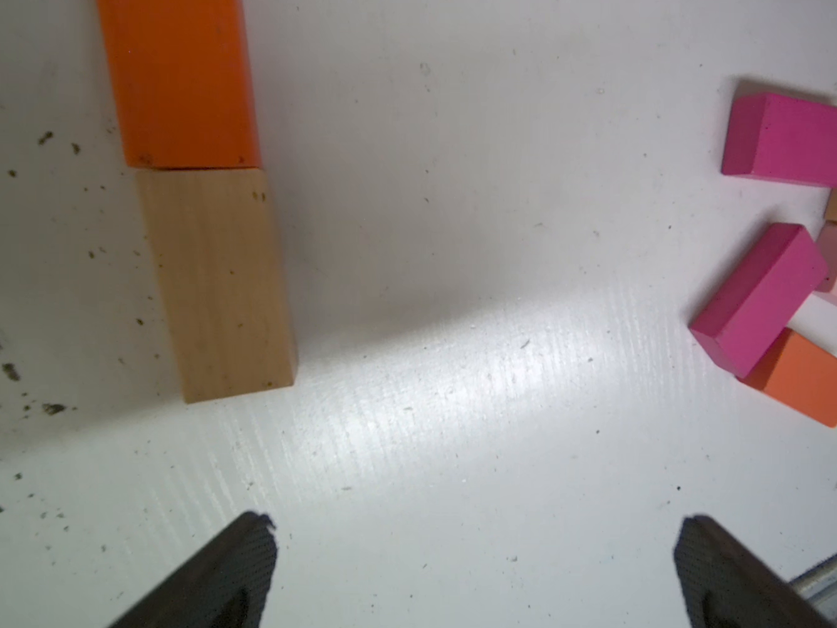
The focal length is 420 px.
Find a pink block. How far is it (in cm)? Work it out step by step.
Location: (757, 300)
Endpoints: (732, 273), (789, 319)
Span in pixels = √((789 − 732)² + (319 − 273)²) = 73 px
Actual span ≈ 3.0 cm
Distance from the camera = focal length × actual span ÷ span in pixels = 420 × 3.0 ÷ 73 = 17.3 cm
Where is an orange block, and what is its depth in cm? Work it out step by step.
Location: (799, 373)
Endpoints: (787, 405), (821, 349)
Span in pixels = √((821 − 787)² + (405 − 349)²) = 66 px
Actual span ≈ 2.9 cm
Distance from the camera = focal length × actual span ÷ span in pixels = 420 × 2.9 ÷ 66 = 18.5 cm
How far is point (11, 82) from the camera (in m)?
0.104
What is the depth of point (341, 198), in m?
0.132
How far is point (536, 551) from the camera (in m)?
0.184
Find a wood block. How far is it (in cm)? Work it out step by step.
Location: (210, 224)
Endpoints: (201, 171), (238, 393)
Span in pixels = √((238 − 201)² + (393 − 171)²) = 225 px
Actual span ≈ 5.8 cm
Distance from the camera = focal length × actual span ÷ span in pixels = 420 × 5.8 ÷ 225 = 10.8 cm
